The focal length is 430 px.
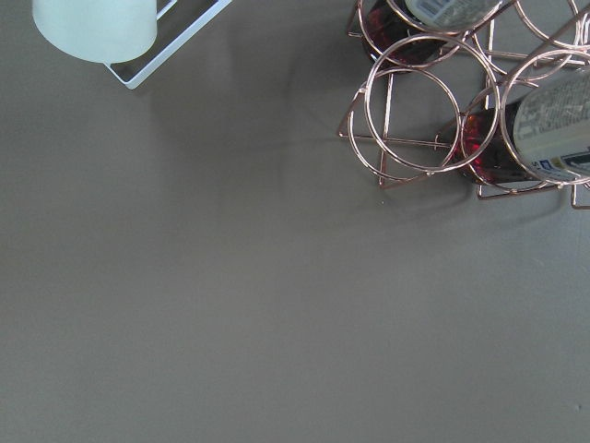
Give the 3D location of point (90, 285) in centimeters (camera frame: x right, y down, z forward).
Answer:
(-17.7, 5.3, 37.1)

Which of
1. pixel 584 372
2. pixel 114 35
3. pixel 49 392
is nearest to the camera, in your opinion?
pixel 114 35

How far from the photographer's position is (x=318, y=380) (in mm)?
379

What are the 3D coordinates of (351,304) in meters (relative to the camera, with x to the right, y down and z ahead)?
(0.050, 0.071, 0.382)

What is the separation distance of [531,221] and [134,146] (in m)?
0.36

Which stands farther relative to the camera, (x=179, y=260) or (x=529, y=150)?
(x=179, y=260)

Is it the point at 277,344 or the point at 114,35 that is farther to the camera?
the point at 277,344

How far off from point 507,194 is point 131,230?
0.34 m

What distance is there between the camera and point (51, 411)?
367 millimetres

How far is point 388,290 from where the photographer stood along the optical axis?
38.4cm

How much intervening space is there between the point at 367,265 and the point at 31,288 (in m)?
0.29

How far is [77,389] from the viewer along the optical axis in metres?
0.37

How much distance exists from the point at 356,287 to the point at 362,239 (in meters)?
0.04

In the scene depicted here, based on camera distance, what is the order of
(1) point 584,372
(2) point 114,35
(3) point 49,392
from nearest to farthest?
(2) point 114,35 < (3) point 49,392 < (1) point 584,372

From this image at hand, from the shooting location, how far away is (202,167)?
0.38 meters

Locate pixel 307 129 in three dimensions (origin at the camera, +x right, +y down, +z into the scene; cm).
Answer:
(1.1, -8.4, 38.4)

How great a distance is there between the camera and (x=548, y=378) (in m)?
0.39

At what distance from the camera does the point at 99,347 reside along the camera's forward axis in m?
0.37

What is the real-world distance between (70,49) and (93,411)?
11.44 inches

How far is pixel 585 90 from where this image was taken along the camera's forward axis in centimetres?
23.3

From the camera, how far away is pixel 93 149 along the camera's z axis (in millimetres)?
374

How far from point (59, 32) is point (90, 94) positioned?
113 mm

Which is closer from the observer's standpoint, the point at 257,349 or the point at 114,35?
the point at 114,35
